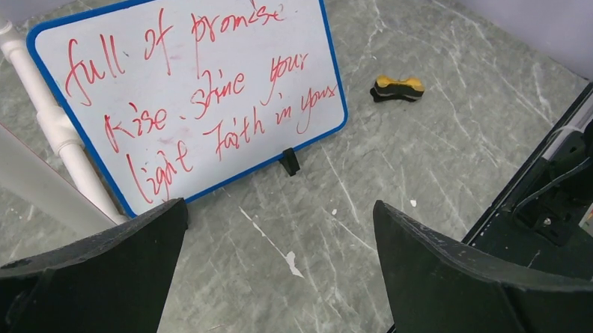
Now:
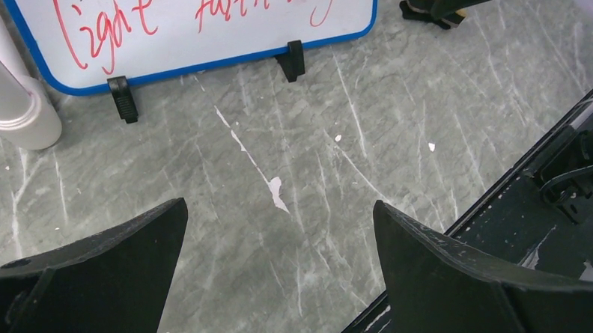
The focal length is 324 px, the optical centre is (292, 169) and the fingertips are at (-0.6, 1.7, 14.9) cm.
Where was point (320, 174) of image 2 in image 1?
[324, 243]
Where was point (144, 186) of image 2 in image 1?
[198, 275]
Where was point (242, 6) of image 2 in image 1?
[246, 136]
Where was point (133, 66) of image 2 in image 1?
[181, 194]
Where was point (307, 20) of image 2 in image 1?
[294, 131]
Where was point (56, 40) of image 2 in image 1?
[134, 190]
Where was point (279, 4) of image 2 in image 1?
[272, 128]
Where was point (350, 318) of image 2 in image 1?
out of view
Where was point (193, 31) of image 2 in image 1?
[216, 162]
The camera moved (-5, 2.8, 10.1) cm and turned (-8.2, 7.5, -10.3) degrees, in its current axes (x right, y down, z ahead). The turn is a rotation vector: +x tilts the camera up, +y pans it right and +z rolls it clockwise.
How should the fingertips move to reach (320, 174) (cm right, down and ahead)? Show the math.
Match in image 1: (324, 243)
Lens distortion: small
Without the rotation = (324, 243) rotated by (8.2, -7.5, 10.3) degrees = (272, 196)
Shift in x = 272 - 320 = -48 px
Pixels from centre = 272 - 292 = -20 px
Depth = (focal length * move right - pixels from centre * move ahead) / shift = (324 * (-5) - (-20) * 10.1) / (-48) = (-1620 - (-202)) / (-48) = -1418 / (-48) = 29.5 cm
Right of the camera = (x - centre x) * depth / focal length = (320 - 292) * 29.5 / 324 = 2.5 cm
Down from the camera = (y - centre y) * depth / focal length = (174 - 169) * 29.5 / 324 = 0.5 cm
Offset = (right, down, depth) - fingertips = (2.5, 0.5, 29.5) - (-0.6, 1.7, 14.9) = (3.1, -1.2, 14.6) cm
If I closed now, would that point be between the fingertips? no
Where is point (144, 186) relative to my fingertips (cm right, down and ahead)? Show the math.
Match in image 1: (198, 275)
Lens distortion: small
Without the rotation = (198, 275) rotated by (8.2, -7.5, 10.3) degrees = (140, 207)
Shift in y = 207 - 186 = 21 px
Pixels from centre = 207 - 169 = 38 px
Depth = (focal length * move down - pixels from centre * move ahead) / shift = (324 * 2.8 - 38 * 10.1) / 21 = (907.2 - 383.8) / 21 = 523.4 / 21 = 24.9 cm
Right of the camera = (x - centre x) * depth / focal length = (144 - 292) * 24.9 / 324 = -11.4 cm
Down from the camera = (y - centre y) * depth / focal length = (186 - 169) * 24.9 / 324 = 1.3 cm
Offset = (right, down, depth) - fingertips = (-11.4, 1.3, 24.9) - (-0.6, 1.7, 14.9) = (-10.8, -0.4, 10.0) cm
If I closed now, would that point be between the fingertips? no
